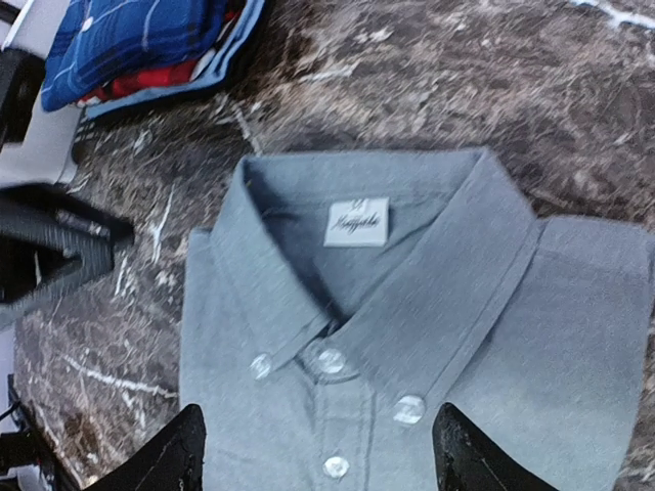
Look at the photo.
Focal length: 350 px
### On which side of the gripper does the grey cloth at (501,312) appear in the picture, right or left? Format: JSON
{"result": "right"}

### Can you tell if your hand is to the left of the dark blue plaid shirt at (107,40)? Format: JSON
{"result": false}

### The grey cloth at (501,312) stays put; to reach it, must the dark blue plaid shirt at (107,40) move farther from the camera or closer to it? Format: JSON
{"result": "closer"}

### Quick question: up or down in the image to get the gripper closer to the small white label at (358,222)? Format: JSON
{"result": "up"}

